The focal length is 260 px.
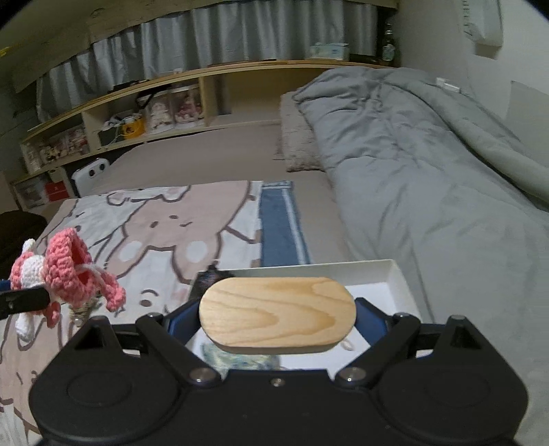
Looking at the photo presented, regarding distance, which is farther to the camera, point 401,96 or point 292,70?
point 292,70

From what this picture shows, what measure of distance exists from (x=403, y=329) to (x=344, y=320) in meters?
0.040

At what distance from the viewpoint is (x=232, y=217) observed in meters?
0.556

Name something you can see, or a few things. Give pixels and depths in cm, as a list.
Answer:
- white box (394,277): 36.8 cm
- grey duvet (428,177): 41.1 cm

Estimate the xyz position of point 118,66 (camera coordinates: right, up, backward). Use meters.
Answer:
(-0.994, 1.055, -1.065)

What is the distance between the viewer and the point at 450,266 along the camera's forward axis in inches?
11.15

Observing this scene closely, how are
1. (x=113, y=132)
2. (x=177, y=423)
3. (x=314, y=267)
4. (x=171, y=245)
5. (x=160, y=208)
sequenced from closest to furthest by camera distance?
1. (x=177, y=423)
2. (x=314, y=267)
3. (x=171, y=245)
4. (x=160, y=208)
5. (x=113, y=132)

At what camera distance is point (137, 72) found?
3.660 feet

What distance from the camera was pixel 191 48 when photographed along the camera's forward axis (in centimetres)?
107.0

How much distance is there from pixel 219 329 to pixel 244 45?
1460mm

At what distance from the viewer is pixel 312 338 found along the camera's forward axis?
11.2 centimetres

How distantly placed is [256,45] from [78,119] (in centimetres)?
116.5

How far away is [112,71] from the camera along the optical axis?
1.058m

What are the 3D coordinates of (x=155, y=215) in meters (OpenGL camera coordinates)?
(-0.317, 0.057, -0.595)

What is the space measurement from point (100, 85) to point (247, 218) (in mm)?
1498

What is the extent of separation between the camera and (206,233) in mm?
529

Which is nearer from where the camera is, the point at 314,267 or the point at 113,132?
the point at 314,267

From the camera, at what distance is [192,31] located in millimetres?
1001
